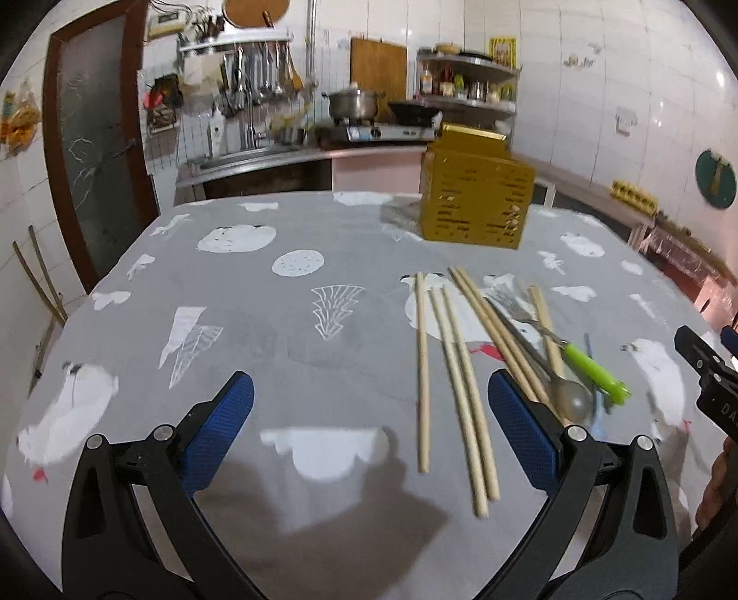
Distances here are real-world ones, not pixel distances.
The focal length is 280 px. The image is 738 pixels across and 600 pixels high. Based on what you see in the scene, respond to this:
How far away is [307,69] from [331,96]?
0.326 metres

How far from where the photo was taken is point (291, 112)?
1292 mm

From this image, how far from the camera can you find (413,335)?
0.242 m

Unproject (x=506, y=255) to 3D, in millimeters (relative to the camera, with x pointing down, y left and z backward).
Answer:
(-54, -195, -370)

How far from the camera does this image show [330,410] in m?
0.181

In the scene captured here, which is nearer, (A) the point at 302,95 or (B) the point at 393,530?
(B) the point at 393,530

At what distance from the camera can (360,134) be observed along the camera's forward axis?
1116 mm

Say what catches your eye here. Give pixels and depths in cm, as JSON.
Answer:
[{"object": "grey patterned tablecloth", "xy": [295, 342], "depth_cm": 23.0}, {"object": "yellow perforated utensil holder", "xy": [475, 203], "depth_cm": 35.9}, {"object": "pot", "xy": [353, 104], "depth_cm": 114.0}, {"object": "green-handled fork", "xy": [595, 369], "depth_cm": 18.4}, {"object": "metal spoon", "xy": [570, 399], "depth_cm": 17.3}]

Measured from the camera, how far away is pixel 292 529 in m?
0.112

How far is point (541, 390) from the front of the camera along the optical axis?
0.618 ft

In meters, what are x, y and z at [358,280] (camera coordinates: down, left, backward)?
(-0.014, 0.012, -0.305)

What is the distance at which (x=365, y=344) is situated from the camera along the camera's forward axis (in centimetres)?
23.2

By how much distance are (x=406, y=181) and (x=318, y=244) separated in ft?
3.842

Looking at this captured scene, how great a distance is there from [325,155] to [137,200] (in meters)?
1.064

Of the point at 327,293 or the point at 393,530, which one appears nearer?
the point at 393,530

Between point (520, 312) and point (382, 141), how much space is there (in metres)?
1.201

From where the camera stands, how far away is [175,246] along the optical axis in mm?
353
